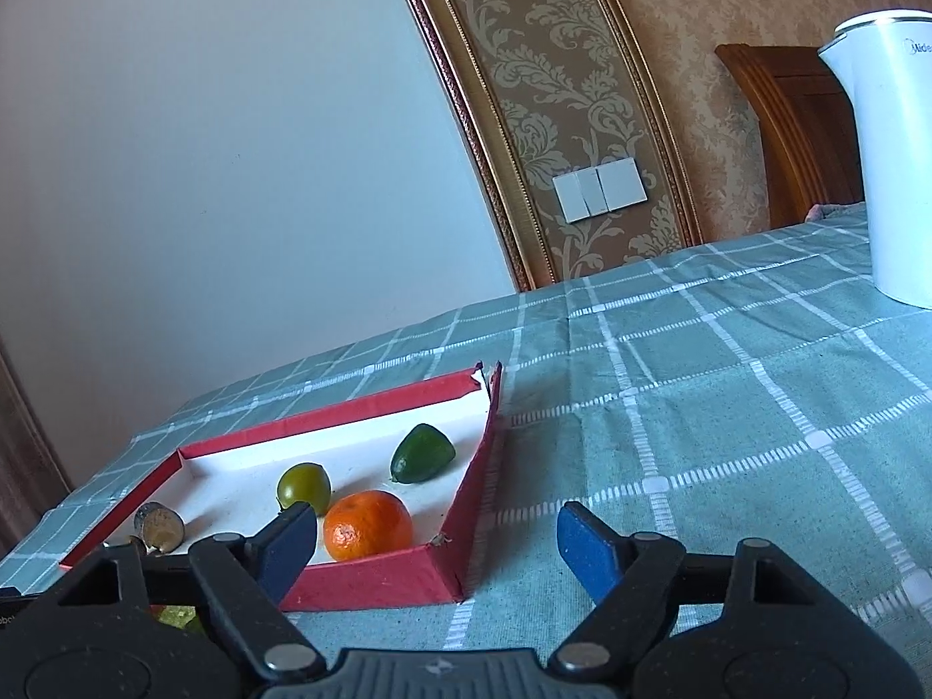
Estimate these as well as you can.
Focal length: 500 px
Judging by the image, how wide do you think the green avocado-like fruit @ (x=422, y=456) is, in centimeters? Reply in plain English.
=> The estimated width of the green avocado-like fruit @ (x=422, y=456) is 4.0 cm.
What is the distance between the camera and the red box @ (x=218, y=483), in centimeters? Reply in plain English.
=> From where the picture was taken, the red box @ (x=218, y=483) is about 41.2 cm away.
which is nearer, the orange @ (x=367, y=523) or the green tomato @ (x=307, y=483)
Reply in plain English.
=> Between the orange @ (x=367, y=523) and the green tomato @ (x=307, y=483), the lens is nearest to the orange.
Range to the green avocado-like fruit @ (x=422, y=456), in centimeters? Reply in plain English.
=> The distance from the camera to the green avocado-like fruit @ (x=422, y=456) is 29.6 cm.
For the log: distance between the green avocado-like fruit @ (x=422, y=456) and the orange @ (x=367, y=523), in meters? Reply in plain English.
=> From the green avocado-like fruit @ (x=422, y=456) to the orange @ (x=367, y=523) it is 0.076 m.
